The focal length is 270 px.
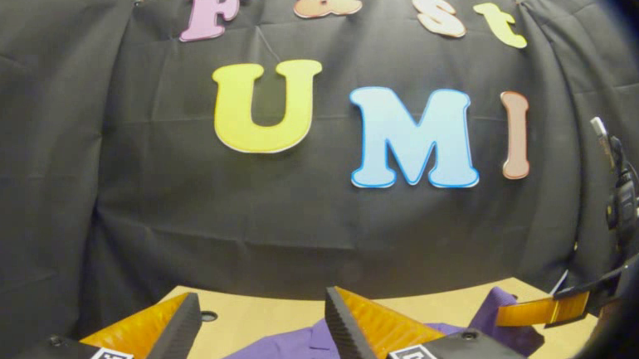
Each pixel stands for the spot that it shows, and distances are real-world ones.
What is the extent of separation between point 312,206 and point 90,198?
885 mm

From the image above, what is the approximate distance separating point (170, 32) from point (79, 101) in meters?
0.52

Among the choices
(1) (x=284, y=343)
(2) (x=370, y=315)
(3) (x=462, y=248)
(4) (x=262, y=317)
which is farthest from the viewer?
(3) (x=462, y=248)

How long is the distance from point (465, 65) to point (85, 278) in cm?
174.5

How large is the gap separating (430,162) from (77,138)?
1265mm

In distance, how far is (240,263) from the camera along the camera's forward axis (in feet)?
2.46

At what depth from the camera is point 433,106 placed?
0.73m

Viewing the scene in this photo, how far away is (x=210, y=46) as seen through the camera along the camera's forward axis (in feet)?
2.71

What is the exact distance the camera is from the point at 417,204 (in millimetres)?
726

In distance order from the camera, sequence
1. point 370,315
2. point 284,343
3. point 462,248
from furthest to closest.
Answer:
point 462,248, point 284,343, point 370,315

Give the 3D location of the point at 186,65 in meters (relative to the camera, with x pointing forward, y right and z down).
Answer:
(0.823, -0.482, -0.495)

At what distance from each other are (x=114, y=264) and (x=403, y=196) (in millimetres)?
1105

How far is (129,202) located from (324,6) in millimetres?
1153

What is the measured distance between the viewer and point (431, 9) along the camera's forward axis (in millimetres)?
793

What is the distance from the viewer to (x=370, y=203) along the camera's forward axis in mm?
732

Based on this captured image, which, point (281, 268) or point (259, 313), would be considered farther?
point (281, 268)

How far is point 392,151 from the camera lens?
0.74m

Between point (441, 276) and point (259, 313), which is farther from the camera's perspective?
point (441, 276)

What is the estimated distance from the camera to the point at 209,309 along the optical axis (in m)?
0.59

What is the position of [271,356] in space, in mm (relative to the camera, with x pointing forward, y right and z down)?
(416, -71, 406)

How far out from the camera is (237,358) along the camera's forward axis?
0.40 metres

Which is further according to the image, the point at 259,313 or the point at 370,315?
the point at 259,313

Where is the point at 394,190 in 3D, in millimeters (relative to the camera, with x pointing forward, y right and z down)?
(726, 213, 34)
